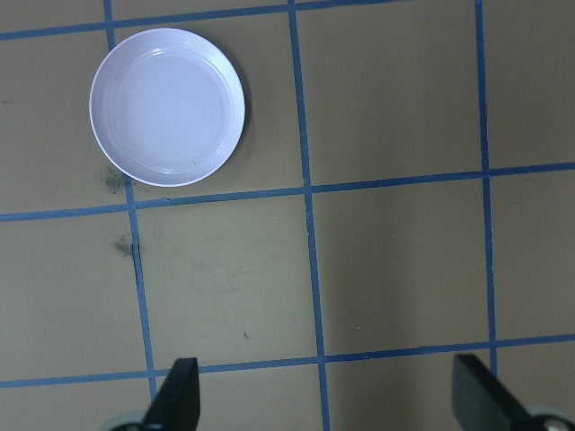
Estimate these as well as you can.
1. What's the camera's distance to point column 242, row 268 (centimetres)? Answer in JSON.
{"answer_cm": 57.1}
2. Depth reading at point column 389, row 307 (centimetres)? Answer in JSON.
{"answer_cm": 57.5}
3. I'm wondering how far point column 535, row 148 is from point column 473, row 22. I need it in centimetres. Answer in JSON.
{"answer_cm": 18.6}
